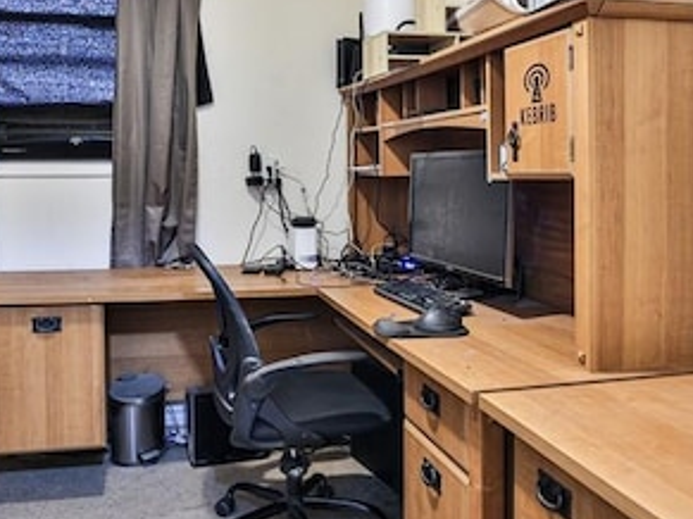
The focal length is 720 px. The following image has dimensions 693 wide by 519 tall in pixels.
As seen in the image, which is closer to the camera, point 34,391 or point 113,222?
point 34,391

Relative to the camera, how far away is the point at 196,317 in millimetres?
3202

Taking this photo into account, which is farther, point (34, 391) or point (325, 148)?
point (325, 148)

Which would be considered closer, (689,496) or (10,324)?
(689,496)

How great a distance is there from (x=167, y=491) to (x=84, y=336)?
2.26ft

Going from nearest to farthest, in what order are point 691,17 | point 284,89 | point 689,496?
point 689,496, point 691,17, point 284,89

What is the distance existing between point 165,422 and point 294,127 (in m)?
1.45

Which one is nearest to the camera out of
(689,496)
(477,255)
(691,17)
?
(689,496)

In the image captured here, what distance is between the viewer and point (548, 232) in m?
2.29

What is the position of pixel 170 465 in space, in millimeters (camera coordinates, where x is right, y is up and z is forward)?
(-735, -835, 3010)

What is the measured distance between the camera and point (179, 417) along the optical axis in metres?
3.22

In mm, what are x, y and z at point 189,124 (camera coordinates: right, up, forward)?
(-715, 610, 3135)

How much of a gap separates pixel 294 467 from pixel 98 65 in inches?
75.5

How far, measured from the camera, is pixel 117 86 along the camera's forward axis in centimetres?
304

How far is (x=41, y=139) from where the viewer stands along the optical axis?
3.04 m

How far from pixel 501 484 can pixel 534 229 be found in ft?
3.26

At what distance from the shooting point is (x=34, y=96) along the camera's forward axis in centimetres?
301

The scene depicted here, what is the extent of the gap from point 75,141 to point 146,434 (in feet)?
4.26

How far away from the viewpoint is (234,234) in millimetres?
3362

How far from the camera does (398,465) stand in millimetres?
2773

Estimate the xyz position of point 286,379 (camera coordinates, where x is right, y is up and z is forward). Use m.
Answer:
(-0.21, -0.39, 2.44)

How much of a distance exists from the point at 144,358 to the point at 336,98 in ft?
4.93

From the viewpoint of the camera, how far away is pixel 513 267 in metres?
2.24
